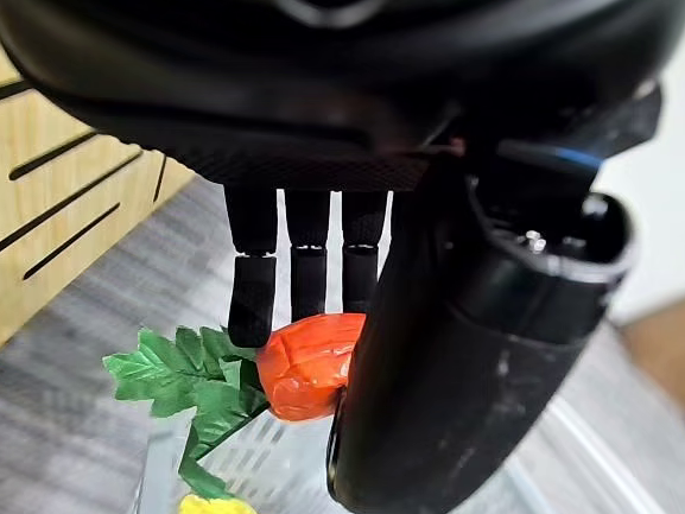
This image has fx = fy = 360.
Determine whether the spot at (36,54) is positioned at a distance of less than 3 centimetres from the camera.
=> No.
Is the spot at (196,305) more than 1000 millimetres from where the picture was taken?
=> No.
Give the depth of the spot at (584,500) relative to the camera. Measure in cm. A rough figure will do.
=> Roughly 104 centimetres.
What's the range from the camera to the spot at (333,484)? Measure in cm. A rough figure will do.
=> Maybe 8 centimetres.
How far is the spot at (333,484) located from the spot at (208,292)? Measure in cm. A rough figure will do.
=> Around 78 centimetres.
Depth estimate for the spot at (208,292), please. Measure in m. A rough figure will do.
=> It's 0.80 metres away.
